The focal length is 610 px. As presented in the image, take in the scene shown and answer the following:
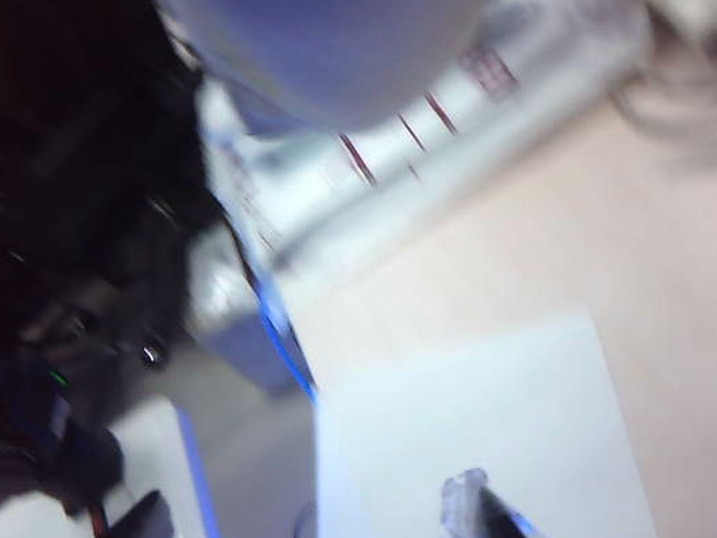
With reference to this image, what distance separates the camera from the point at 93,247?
4.787 feet

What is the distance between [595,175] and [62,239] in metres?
1.27

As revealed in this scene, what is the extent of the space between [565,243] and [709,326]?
0.12 m

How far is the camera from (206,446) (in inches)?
60.00

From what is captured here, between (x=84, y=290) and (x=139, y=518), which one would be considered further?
(x=84, y=290)

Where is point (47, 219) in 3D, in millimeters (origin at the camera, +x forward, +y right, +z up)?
(1456, -722, 116)

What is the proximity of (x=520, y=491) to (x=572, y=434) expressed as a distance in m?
0.05

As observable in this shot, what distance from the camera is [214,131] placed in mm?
670

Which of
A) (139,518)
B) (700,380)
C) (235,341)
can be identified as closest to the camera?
(139,518)

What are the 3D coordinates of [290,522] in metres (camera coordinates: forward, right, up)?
(1.312, -0.143, -0.535)

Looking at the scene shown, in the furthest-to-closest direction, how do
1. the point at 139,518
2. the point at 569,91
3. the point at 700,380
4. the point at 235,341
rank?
the point at 235,341 > the point at 569,91 > the point at 700,380 > the point at 139,518

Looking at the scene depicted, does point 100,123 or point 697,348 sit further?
point 100,123

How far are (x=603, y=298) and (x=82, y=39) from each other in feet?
4.24

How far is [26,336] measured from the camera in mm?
1623

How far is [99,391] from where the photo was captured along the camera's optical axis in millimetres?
1825

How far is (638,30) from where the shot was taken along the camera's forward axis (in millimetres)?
521

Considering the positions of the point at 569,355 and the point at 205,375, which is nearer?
the point at 569,355

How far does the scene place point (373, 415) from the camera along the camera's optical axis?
18.32 inches

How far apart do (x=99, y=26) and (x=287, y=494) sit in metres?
1.09

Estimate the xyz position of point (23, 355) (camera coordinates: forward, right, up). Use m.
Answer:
(0.472, -0.251, -0.065)

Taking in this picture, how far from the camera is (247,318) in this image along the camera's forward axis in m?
1.29

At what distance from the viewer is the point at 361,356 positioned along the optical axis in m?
0.50

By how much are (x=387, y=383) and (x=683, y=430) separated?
8.12 inches
